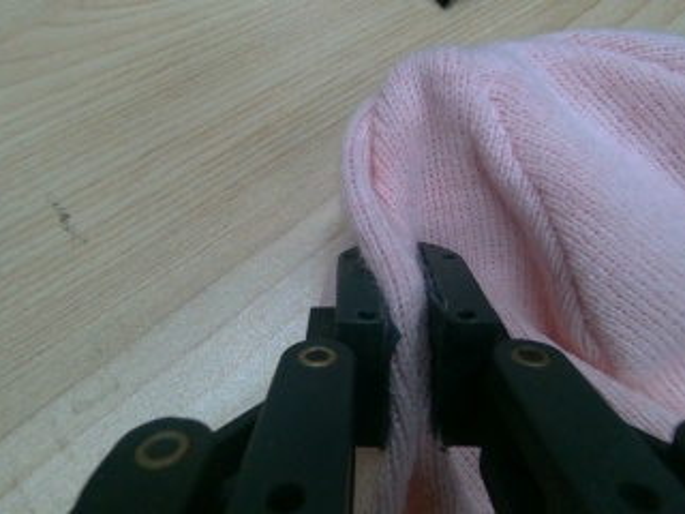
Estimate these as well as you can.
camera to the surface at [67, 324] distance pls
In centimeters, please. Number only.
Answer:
12.5
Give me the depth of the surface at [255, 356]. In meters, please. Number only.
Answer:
0.124
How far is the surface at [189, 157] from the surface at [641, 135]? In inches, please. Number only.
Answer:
4.9
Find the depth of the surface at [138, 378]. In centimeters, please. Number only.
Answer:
12.2
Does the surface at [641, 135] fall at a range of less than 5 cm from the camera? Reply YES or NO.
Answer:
NO
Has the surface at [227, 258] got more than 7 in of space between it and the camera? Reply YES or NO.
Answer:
NO
